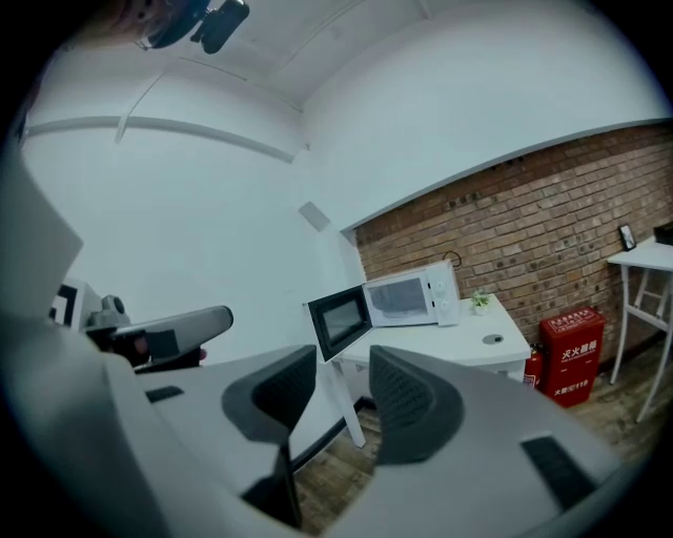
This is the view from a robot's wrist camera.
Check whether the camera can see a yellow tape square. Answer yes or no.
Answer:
No
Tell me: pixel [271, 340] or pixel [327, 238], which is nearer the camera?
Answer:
pixel [271, 340]
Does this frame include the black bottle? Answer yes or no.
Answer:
No
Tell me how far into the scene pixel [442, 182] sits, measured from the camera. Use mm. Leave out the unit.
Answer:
707
